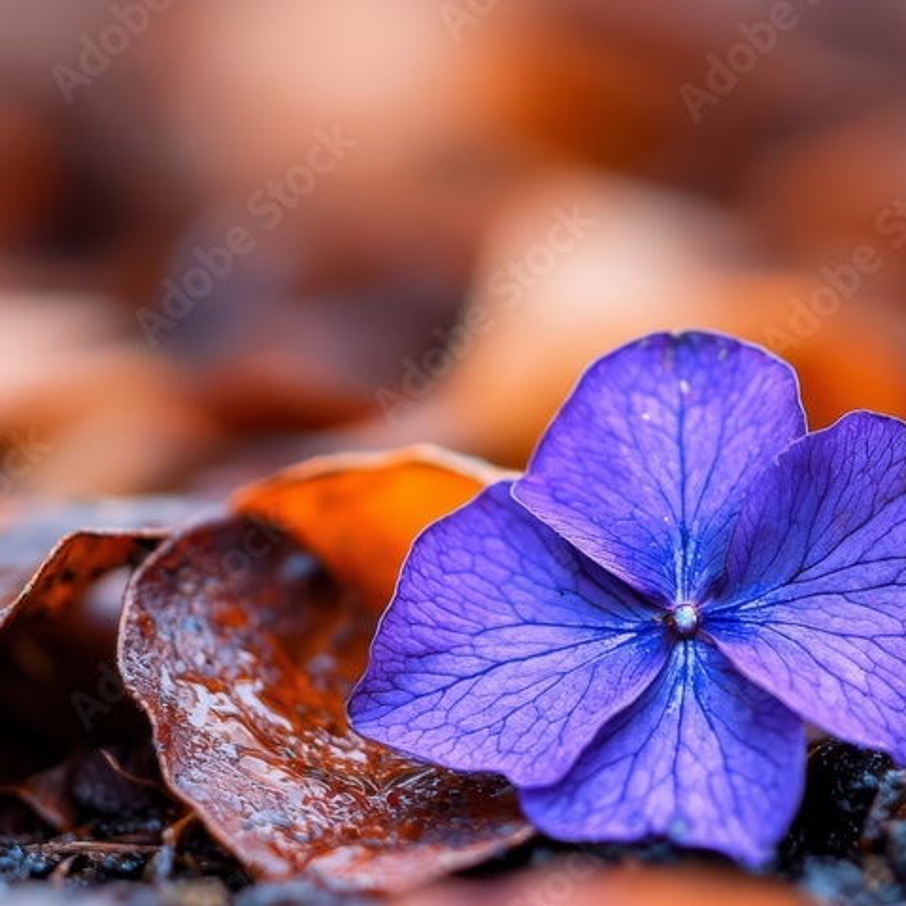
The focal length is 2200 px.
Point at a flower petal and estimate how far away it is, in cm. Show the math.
Location: (867, 586)
Opposite edges: (848, 416), (886, 752)
Size in pixels = √((886 − 848)² + (752 − 416)²) = 338 px
Physical size ≈ 1.4 cm
Distance from the camera = focal length × physical size / size in pixels = 2200 × 1.4 / 338 = 9.1 cm
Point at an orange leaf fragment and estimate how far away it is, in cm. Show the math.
Location: (285, 720)
Opposite edges: (150, 561), (429, 878)
Size in pixels = √((429 − 150)² + (878 − 561)²) = 422 px
Physical size ≈ 1.8 cm
Distance from the camera = focal length × physical size / size in pixels = 2200 × 1.8 / 422 = 9.4 cm
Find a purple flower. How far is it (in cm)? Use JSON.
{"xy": [689, 604], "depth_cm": 9.2}
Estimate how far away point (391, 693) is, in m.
0.091
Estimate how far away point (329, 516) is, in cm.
10.5
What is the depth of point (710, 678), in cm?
8.9
